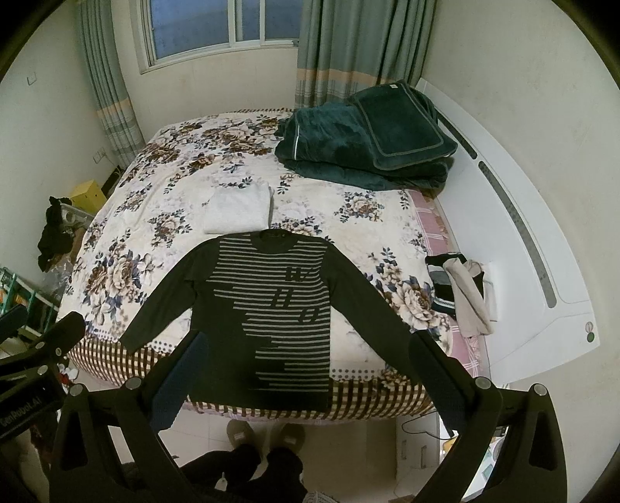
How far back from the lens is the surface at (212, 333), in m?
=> 0.66m, roughly.
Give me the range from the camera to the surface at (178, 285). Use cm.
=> 72cm, roughly.
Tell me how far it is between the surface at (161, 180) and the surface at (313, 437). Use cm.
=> approx 145cm
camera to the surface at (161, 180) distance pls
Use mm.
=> Its depth is about 986mm.
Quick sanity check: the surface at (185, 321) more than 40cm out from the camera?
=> Yes.
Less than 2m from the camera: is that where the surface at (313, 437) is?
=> Yes.
